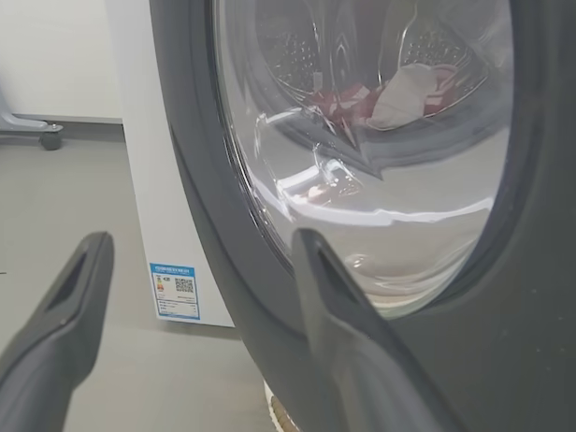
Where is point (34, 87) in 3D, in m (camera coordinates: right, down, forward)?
(-0.698, -0.357, 1.140)

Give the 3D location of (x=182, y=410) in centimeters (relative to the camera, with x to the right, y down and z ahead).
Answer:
(-13.4, 25.1, 57.7)

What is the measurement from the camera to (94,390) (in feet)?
1.915

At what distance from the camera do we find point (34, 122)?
1.180 meters

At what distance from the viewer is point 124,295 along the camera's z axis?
2.415ft

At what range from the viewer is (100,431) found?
54.0 centimetres

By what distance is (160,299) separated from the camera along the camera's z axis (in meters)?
0.636

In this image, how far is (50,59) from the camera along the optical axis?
1.095m

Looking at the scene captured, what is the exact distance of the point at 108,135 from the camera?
1240mm

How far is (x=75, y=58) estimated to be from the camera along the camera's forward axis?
1.094m

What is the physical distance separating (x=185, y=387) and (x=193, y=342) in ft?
0.249

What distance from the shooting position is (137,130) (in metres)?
0.487

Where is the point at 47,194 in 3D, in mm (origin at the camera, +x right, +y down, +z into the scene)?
(-571, -50, 1002)
